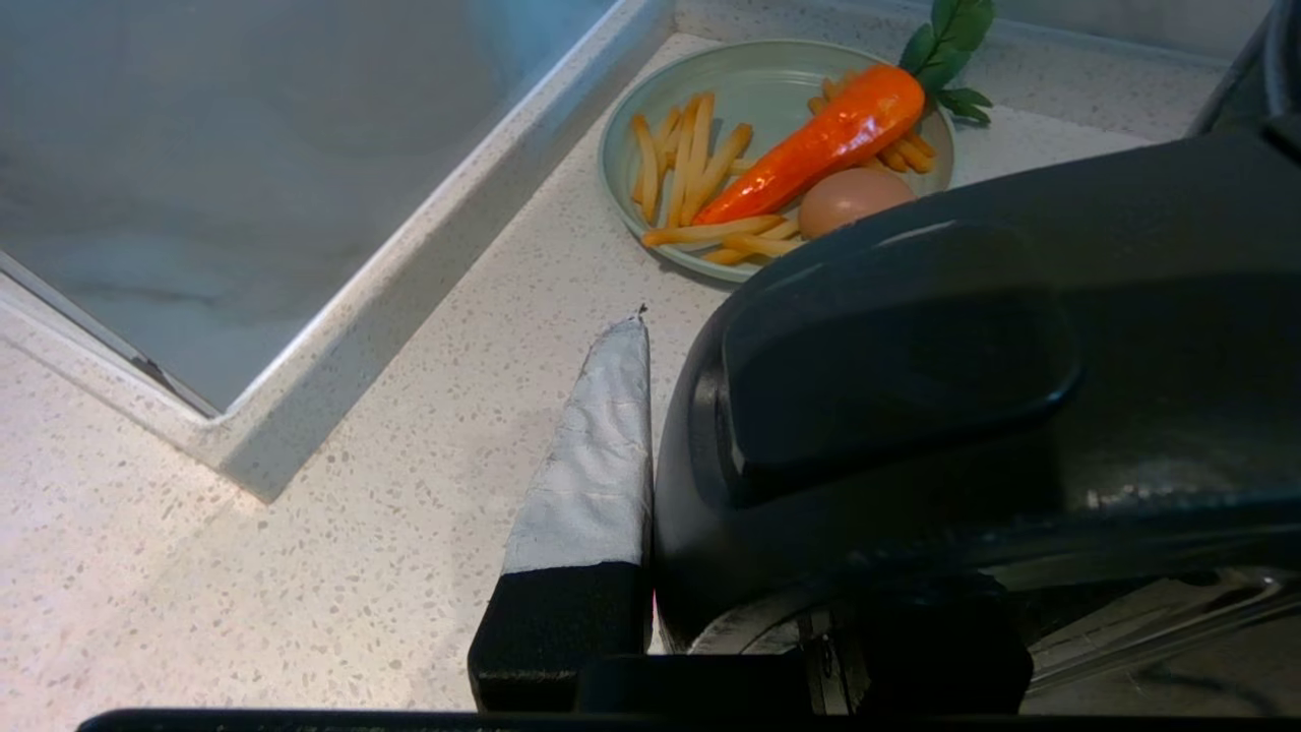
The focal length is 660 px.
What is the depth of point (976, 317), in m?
0.073
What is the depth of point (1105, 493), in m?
0.062
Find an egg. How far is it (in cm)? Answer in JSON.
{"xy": [850, 197], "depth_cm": 33.4}
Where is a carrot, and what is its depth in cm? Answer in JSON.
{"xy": [822, 141], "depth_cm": 35.7}
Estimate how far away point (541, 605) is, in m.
0.078
